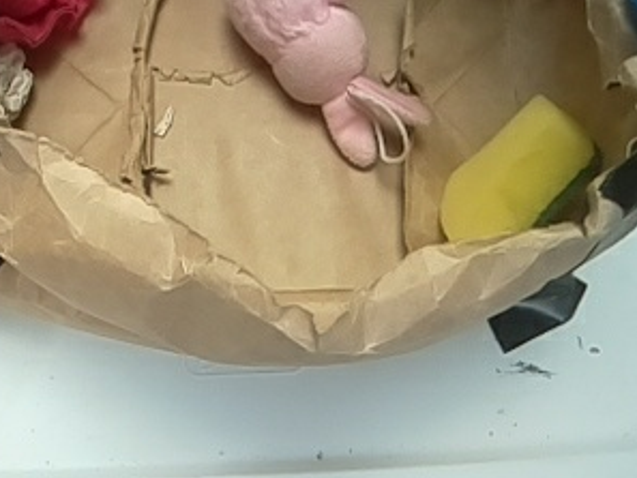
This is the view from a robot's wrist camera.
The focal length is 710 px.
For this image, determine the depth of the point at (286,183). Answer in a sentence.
The distance from the camera to the point at (286,183) is 29.8 centimeters.

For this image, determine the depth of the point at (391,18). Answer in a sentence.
The distance from the camera to the point at (391,18) is 32.7 centimeters.

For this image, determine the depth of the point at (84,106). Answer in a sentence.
The distance from the camera to the point at (84,106) is 28.9 centimeters.

